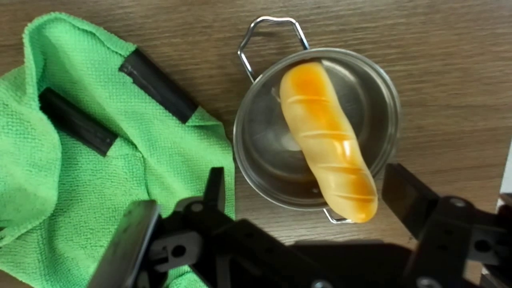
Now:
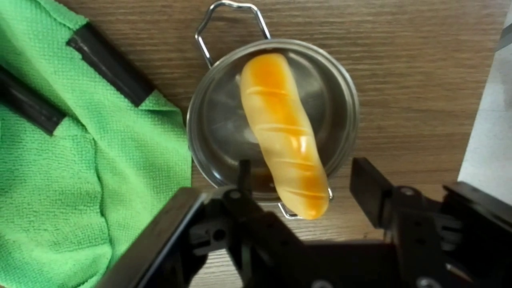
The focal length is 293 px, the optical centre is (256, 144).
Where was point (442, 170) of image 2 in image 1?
[487, 165]
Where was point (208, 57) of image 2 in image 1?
[250, 70]
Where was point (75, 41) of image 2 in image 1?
[126, 67]
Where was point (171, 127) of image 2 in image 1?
[216, 141]
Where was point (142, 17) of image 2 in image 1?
[184, 39]
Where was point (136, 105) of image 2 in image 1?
[183, 122]
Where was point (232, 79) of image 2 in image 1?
[270, 90]
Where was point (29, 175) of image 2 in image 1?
[84, 195]
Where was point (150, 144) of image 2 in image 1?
[195, 158]
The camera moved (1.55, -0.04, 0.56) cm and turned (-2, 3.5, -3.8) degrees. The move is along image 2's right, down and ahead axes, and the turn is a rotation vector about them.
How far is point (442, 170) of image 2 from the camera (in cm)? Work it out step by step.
Same point in image 1: (487, 165)
Lens distortion: small
Without the rotation = (487, 165) rotated by (2, -3.5, 3.8) degrees = (457, 168)
Disparity in x = 457 - 442 = 15 px
Pixels from centre = 457 - 256 = 201 px
Depth = (focal length · move right - pixels from centre · move ahead) / disparity = (293 · 1.55 - 201 · 0.56) / 15 = (454.15 - 112.56) / 15 = 341.59 / 15 = 22.8 cm
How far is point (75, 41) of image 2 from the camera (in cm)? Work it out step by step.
Same point in image 1: (126, 67)
Lens distortion: small
Without the rotation = (126, 67) rotated by (2, -3.5, 3.8) degrees = (108, 44)
Disparity in x = 108 - 75 = 33 px
Pixels from centre = 108 - 256 = -148 px
Depth = (focal length · move right - pixels from centre · move ahead) / disparity = (293 · 1.55 - (-148) · 0.56) / 33 = (454.15 - (-82.88)) / 33 = 537.03 / 33 = 16.3 cm
